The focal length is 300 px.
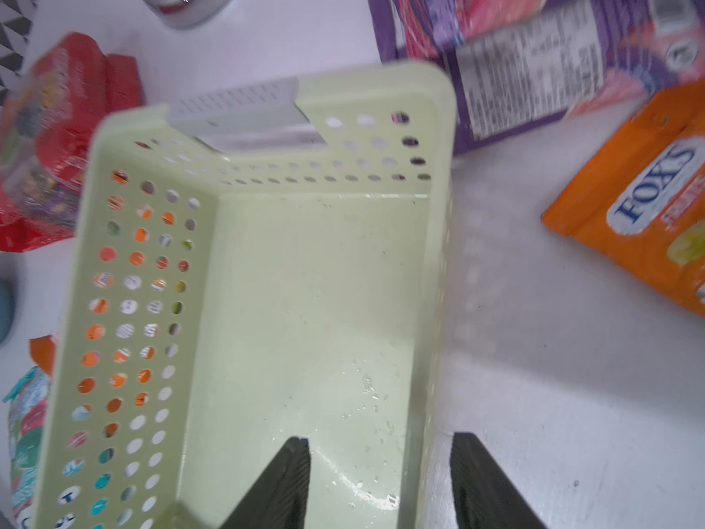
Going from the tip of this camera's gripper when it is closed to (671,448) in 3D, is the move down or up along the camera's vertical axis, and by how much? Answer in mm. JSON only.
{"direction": "down", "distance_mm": 26}

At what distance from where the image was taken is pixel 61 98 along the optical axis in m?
0.278

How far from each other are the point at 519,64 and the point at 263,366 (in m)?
0.233

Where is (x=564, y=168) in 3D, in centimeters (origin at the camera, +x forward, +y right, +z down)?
(15.7, 11.3, -4.7)

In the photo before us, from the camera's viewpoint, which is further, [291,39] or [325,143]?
[291,39]

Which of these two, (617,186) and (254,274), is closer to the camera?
(617,186)

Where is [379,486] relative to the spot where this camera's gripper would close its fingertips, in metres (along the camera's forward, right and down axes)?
(0.085, 0.014, 0.074)

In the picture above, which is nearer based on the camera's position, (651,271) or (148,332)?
(651,271)

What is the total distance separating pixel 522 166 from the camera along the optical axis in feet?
0.541

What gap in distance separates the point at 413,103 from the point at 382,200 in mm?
84

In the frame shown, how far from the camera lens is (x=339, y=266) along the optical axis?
0.204 meters

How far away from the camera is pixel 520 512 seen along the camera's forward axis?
0.191ft

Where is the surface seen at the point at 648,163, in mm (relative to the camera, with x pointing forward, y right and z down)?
(138, 139, -45)

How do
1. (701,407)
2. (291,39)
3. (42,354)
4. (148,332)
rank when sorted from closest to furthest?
(701,407) → (148,332) → (291,39) → (42,354)

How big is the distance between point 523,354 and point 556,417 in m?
0.032

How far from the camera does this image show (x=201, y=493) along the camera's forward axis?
9.05 inches

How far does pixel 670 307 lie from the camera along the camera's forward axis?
5.31 inches

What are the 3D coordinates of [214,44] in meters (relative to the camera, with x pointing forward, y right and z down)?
(0.295, -0.132, -0.196)

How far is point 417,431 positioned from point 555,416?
0.097m

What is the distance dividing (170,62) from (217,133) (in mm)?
233

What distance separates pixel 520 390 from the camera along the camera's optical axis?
6.00 inches

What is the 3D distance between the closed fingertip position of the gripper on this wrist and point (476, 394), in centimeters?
9.6

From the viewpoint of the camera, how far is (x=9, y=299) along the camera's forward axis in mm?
367

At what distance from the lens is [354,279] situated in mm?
199

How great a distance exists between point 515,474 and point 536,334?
7.0 centimetres

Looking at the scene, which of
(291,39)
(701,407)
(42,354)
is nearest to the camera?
(701,407)

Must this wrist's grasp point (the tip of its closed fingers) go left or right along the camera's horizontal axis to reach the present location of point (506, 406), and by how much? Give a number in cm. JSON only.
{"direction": "right", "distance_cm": 8.0}
